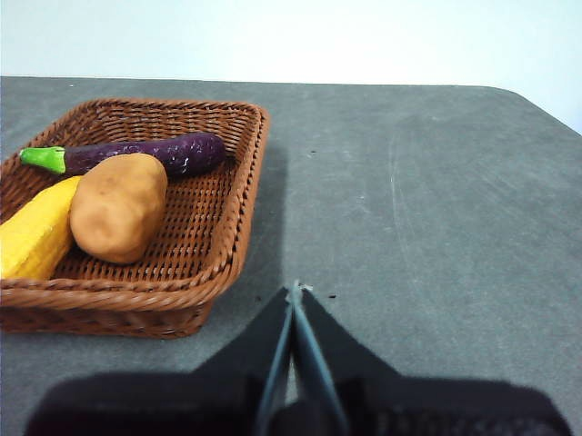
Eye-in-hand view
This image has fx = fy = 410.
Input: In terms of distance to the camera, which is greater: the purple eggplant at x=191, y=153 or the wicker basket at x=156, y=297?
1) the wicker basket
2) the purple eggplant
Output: 2) the purple eggplant
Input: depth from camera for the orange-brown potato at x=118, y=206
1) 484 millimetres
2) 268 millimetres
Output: 2) 268 millimetres
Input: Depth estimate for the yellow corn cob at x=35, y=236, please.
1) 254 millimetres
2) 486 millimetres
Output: 1) 254 millimetres
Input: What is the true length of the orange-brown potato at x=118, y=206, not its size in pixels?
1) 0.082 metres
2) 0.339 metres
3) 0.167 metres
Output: 1) 0.082 metres
